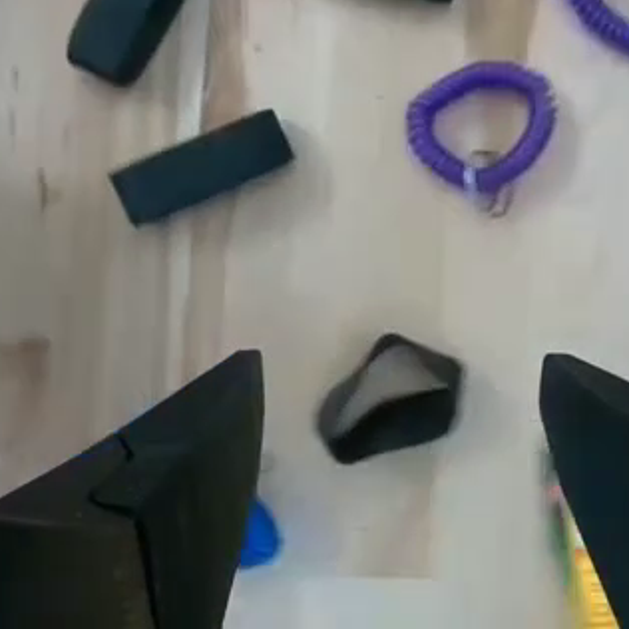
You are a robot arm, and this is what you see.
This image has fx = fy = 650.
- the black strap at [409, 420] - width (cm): 3.3
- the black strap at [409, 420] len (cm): 4.9
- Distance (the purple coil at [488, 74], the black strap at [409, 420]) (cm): 12.5
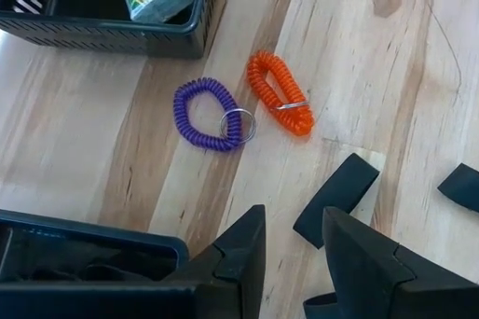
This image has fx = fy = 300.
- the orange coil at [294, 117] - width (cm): 2.4
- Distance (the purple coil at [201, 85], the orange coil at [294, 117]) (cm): 6.8
